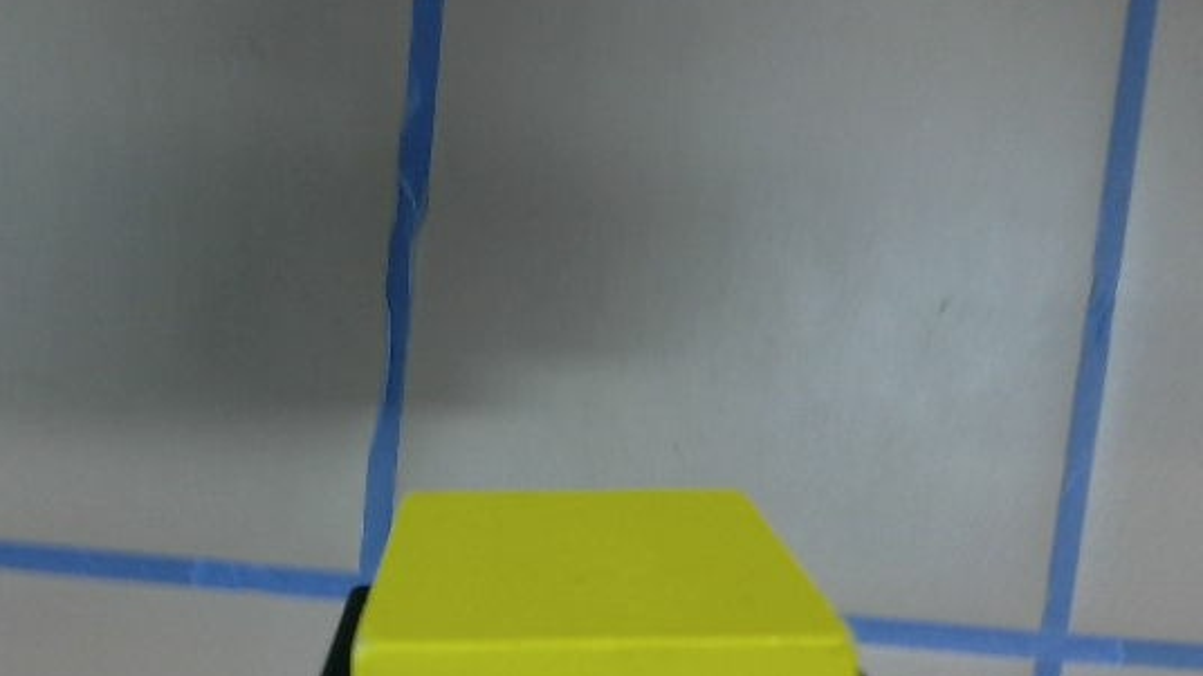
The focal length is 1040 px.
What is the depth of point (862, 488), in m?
0.369
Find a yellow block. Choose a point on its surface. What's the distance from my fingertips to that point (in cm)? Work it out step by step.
Where the fingertips would meet: pixel (571, 634), depth ≈ 16.0 cm
Yellow block: pixel (562, 645), depth ≈ 10.2 cm
Forward = object depth − fingertip depth = 10.2 − 16.0 = -5.8 cm
Right of the fingertips ≈ -0.5 cm
Down from the fingertips ≈ -2.0 cm
Total distance = √(forward² + right² + down²) = √((-5.8)² + (-0.5)² + (-2.0)²) = 6.2 cm
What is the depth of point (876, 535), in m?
0.370
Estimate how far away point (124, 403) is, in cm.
36.5
